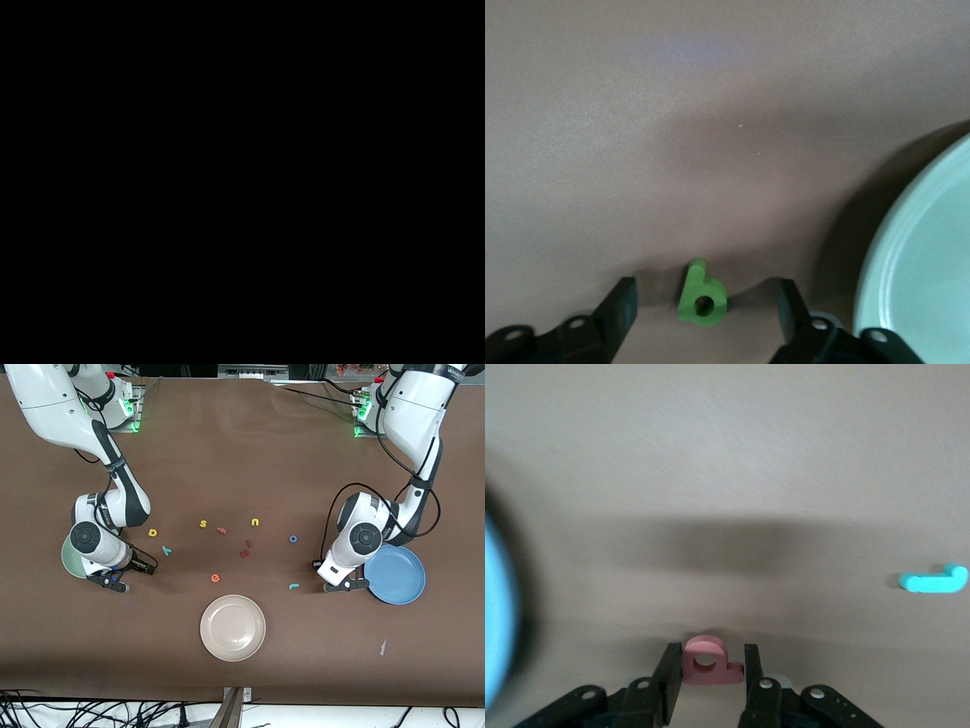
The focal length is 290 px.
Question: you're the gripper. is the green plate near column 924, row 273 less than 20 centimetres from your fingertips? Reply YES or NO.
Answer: YES.

